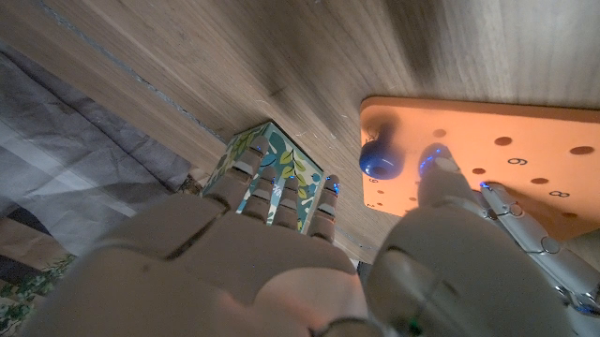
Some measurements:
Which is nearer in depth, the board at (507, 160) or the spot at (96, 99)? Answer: the board at (507, 160)
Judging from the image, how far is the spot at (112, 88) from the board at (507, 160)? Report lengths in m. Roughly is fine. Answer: 0.53 meters
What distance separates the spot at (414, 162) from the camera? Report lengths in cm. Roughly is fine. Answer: The camera is 20 centimeters from the spot at (414, 162).
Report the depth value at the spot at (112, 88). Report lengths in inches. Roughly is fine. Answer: Approximately 14 inches.
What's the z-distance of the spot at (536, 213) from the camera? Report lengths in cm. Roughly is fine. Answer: The depth is 20 centimeters.
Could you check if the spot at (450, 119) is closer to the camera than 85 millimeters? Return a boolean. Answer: False
